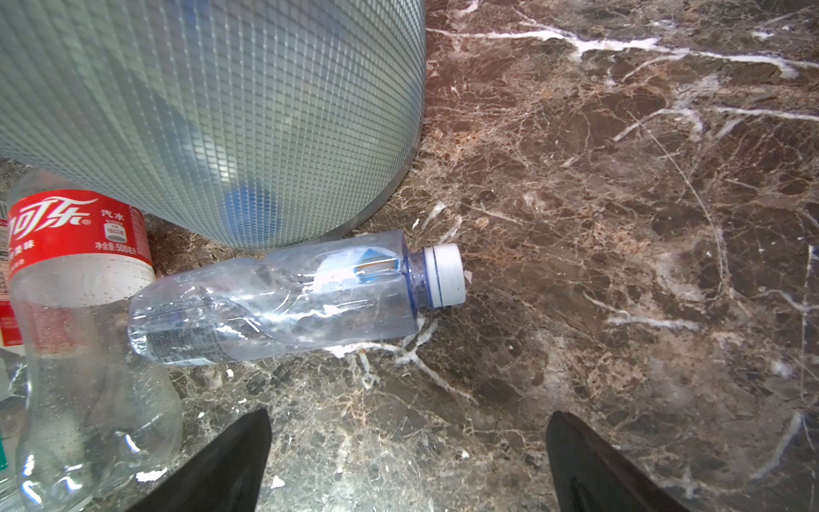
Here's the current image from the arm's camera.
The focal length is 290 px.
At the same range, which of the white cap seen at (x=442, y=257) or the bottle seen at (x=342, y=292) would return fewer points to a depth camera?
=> the white cap
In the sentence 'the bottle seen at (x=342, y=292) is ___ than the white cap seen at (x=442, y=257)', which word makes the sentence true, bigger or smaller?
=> bigger
